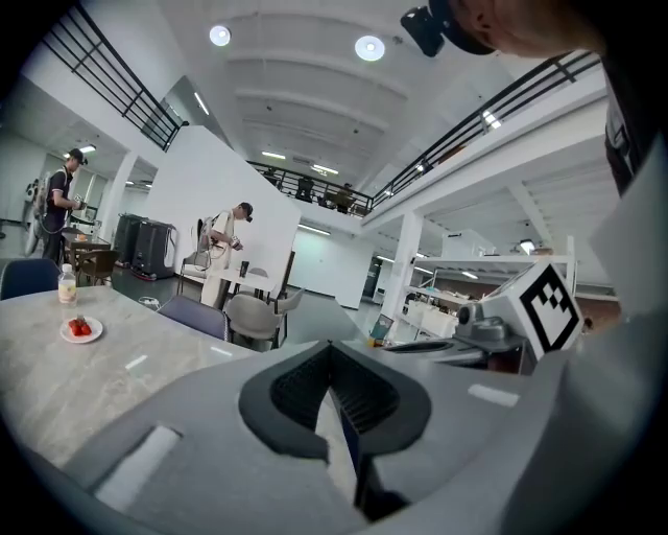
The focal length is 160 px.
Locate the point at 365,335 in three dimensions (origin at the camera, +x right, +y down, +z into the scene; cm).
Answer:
(70.6, 148.6, 312.7)

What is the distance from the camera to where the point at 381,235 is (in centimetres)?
495.9

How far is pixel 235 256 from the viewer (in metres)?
2.717

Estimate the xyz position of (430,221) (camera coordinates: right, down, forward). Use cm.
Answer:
(210.2, -95.6, 299.7)

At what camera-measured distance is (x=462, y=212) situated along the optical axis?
7.491ft

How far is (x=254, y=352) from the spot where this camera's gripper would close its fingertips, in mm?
609

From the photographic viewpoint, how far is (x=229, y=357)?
451 millimetres

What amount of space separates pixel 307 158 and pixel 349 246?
16.059ft

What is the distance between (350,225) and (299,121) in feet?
14.901

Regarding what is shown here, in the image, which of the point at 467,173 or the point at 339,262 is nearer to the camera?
the point at 467,173

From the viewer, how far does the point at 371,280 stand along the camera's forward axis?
5930mm

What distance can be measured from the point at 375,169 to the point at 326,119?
2.579 metres

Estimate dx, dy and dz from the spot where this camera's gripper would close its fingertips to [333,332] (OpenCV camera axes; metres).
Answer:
(0.014, 1.220, 2.739)

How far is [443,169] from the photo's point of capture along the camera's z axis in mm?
1614

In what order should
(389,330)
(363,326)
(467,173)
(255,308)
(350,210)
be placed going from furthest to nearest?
(350,210) → (363,326) → (389,330) → (467,173) → (255,308)

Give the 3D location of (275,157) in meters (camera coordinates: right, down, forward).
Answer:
(-2.921, -5.537, 6.879)

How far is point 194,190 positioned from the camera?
2.546 m

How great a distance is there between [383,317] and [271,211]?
9.122 feet

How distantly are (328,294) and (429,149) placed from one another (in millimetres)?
5153

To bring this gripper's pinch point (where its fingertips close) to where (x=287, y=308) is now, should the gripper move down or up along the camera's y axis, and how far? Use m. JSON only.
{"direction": "down", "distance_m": 0.441}

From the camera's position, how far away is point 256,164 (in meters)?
4.323

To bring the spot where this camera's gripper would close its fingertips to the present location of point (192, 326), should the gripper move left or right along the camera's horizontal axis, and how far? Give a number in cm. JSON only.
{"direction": "left", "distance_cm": 61.2}

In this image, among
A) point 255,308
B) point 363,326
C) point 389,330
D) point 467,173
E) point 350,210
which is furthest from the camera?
point 350,210

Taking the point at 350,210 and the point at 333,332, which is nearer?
the point at 333,332

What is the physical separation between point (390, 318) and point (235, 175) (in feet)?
13.251

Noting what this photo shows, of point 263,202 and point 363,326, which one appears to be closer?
point 263,202

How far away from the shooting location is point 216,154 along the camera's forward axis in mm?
2631
